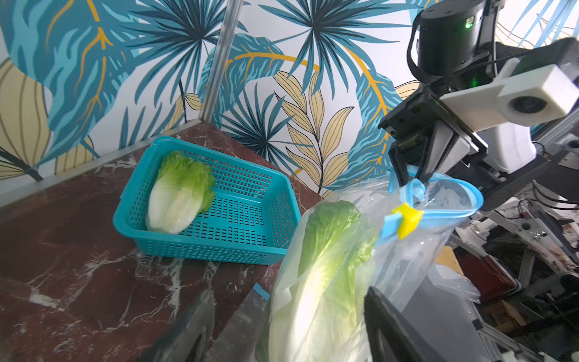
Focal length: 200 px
[INFO] tool tip to the cabbage at (181, 196) along axis: 11.2 inches.
[INFO] left or right the cabbage at (181, 196): Left.
